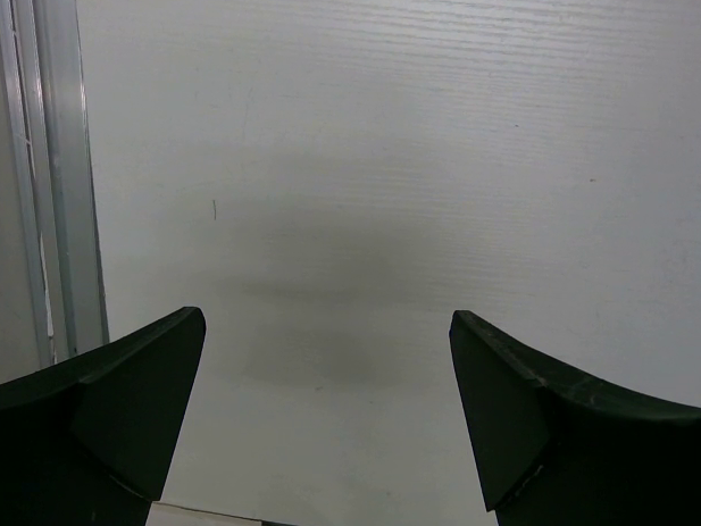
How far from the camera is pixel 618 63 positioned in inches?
9.27

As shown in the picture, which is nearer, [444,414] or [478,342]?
[478,342]

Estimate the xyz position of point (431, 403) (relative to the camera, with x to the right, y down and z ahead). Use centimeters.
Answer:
(5.6, 9.8, 31.0)

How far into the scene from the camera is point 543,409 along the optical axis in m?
0.08

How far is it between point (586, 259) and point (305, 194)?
0.17 metres

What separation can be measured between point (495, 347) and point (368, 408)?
0.23m

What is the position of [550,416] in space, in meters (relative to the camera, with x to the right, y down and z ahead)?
(0.034, 0.026, 0.076)

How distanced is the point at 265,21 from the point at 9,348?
1.018 ft

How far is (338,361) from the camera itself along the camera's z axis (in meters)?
0.31

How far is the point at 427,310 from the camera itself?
28.8cm

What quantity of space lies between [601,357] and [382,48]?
0.768ft

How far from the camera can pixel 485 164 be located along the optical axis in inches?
10.12

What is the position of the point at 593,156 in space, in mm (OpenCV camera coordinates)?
(136, -60, 251)

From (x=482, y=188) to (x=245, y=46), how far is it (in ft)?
0.51

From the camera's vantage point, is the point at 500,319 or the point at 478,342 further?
the point at 500,319

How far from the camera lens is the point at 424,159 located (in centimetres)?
25.9

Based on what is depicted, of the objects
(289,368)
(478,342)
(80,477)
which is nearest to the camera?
(80,477)

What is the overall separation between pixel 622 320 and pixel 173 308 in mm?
293

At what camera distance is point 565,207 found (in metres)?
0.26

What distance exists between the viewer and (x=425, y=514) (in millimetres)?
342

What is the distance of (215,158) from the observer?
0.880 feet

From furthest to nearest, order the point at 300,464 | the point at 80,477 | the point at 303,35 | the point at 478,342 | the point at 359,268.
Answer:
the point at 300,464
the point at 359,268
the point at 303,35
the point at 478,342
the point at 80,477

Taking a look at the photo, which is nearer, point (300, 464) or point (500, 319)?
point (500, 319)
